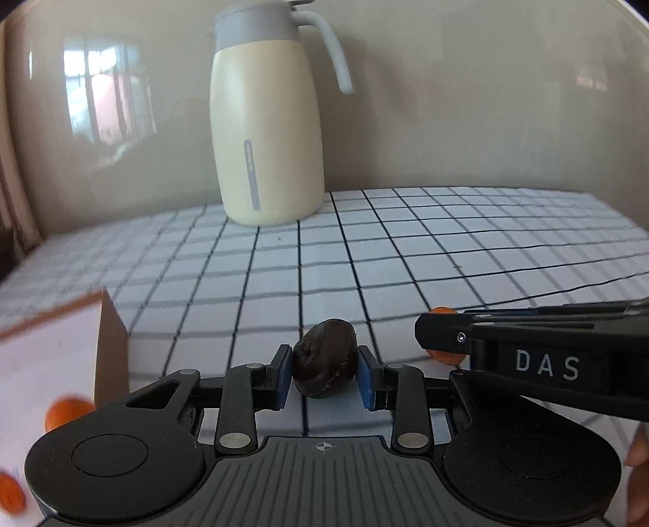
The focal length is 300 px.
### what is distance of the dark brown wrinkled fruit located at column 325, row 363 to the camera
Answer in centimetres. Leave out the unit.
13.2

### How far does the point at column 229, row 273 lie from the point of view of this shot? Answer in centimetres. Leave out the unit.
27.3

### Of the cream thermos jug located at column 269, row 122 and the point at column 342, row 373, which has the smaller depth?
point at column 342, row 373

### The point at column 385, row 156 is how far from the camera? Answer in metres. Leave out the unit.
0.444

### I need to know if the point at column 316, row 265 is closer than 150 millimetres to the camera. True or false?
False

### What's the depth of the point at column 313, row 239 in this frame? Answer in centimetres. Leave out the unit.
31.8

